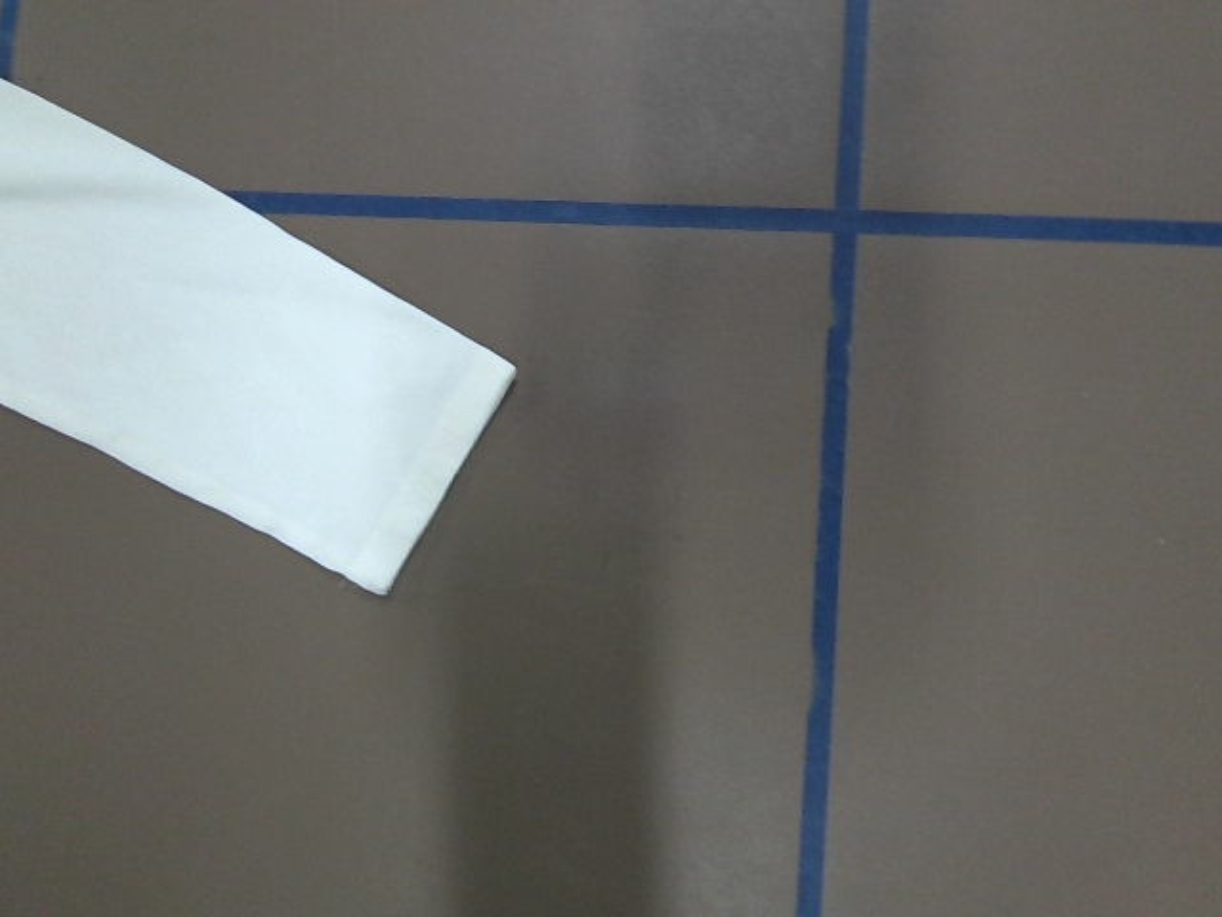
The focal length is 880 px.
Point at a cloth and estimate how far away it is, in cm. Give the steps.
Pixel: (180, 335)
Opposite edges: (133, 467), (263, 218)
Size in the image = √((263 - 133)² + (467 - 218)²) = 281 px
Real size ≈ 12.7 cm
Depth = focal length × real size / size in the image = 880 × 12.7 / 281 = 39.8 cm
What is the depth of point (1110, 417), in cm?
35.7
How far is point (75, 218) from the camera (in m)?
0.412
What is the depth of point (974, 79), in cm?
37.1
